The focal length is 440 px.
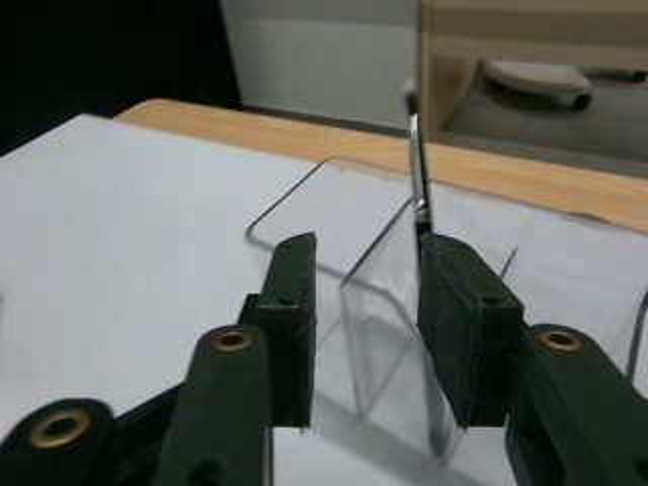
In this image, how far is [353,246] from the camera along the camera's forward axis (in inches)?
8.07

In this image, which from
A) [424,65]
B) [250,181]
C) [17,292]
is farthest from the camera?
[424,65]

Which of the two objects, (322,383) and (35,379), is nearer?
(322,383)

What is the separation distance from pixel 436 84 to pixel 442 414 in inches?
56.47

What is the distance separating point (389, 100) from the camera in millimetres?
1469

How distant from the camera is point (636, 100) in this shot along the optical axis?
1.61m

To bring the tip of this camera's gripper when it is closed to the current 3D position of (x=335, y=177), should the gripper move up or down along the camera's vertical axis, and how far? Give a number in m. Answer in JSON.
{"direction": "up", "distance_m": 0.037}

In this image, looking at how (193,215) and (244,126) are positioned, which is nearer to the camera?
(193,215)

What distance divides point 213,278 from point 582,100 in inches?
68.22

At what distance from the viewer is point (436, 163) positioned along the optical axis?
1.289 feet

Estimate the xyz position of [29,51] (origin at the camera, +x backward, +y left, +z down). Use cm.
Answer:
(-108.5, 72.6, -47.2)

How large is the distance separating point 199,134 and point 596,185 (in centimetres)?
39.6

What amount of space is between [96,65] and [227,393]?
4.696 feet

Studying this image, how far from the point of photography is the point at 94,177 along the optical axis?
41.3cm

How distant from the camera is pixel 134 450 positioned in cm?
6.2

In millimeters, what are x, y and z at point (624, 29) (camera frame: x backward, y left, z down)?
(-1052, -732, -520)

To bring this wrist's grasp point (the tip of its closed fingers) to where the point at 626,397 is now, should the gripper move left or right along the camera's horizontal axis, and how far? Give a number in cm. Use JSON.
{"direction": "right", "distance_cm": 2.9}

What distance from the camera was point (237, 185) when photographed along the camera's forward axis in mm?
373

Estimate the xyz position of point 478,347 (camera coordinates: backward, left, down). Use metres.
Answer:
(-0.075, -0.027, 0.018)

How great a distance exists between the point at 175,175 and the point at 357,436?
0.29 m

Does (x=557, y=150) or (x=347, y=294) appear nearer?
(x=347, y=294)

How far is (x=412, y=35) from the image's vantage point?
129.6cm

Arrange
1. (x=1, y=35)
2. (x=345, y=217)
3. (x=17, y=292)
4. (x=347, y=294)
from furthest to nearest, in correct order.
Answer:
(x=1, y=35) > (x=17, y=292) > (x=345, y=217) > (x=347, y=294)

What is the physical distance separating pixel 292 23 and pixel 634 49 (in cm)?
98.9

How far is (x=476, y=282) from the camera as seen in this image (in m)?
0.08

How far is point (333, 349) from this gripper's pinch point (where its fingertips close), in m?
0.07

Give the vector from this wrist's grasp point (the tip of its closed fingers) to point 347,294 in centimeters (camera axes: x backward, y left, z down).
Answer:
(-3.3, 0.3, 0.8)
